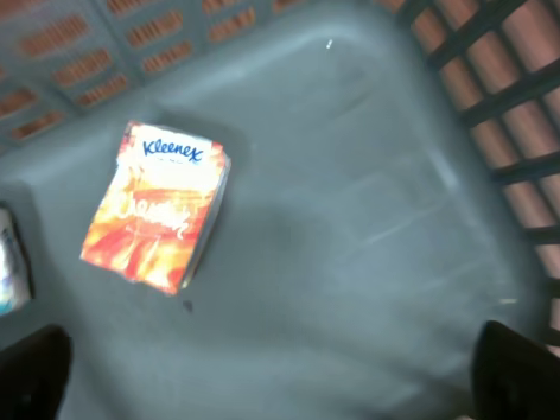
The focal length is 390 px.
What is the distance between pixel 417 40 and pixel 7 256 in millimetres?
238

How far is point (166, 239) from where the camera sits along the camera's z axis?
0.179 meters

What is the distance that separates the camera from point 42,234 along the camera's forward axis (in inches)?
8.07

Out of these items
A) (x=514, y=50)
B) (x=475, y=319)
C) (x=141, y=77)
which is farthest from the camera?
(x=475, y=319)

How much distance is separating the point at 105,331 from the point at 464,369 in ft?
0.648

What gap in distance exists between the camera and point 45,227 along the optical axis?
8.10 inches

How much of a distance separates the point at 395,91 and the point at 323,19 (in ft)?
0.194

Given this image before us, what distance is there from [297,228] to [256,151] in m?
0.049

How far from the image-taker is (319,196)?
0.717ft

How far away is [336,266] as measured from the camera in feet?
0.711

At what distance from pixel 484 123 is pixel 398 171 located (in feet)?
0.159

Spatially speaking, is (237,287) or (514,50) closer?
(514,50)

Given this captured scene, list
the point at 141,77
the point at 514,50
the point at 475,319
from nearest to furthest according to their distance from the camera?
the point at 514,50, the point at 141,77, the point at 475,319

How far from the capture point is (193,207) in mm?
181

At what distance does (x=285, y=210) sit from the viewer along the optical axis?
0.216 m

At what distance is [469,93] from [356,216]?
0.277 feet

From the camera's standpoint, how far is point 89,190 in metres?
0.209

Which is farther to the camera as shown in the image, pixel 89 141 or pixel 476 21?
pixel 89 141

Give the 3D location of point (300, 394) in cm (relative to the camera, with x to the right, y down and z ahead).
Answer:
(1.1, 10.0, 21.0)

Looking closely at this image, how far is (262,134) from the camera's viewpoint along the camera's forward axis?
21.8 cm

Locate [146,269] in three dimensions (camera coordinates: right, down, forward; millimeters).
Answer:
(-63, 28, 178)

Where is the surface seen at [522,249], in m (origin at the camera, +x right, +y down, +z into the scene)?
(0.132, 0.022, 0.216)

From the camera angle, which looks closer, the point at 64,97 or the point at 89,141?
the point at 64,97
